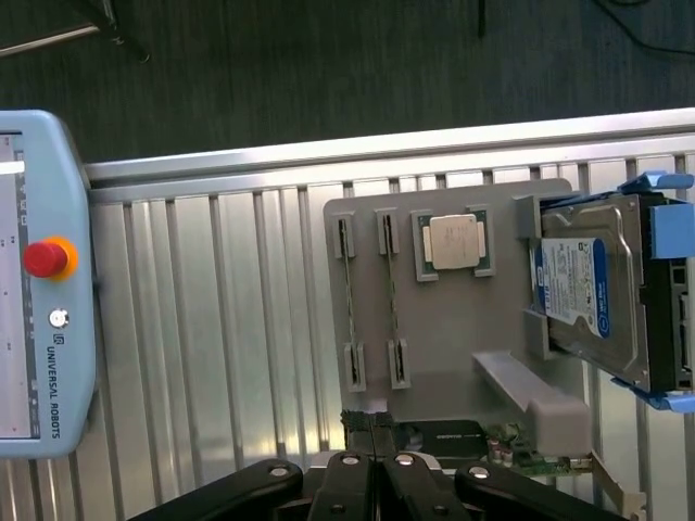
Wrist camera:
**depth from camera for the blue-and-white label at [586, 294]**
26.4 cm.

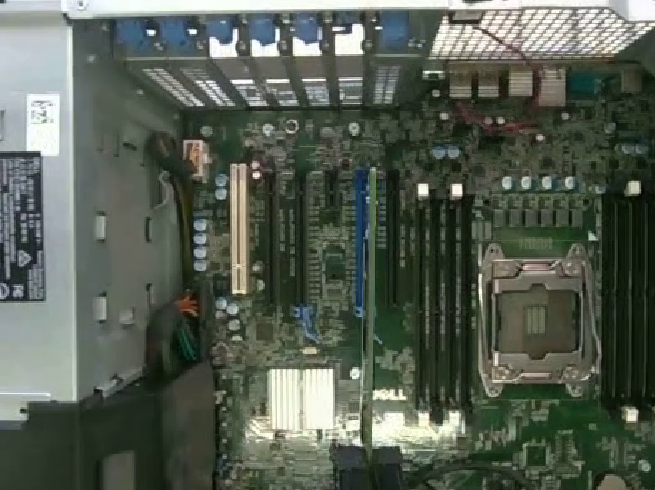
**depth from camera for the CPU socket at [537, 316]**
37.7 cm.

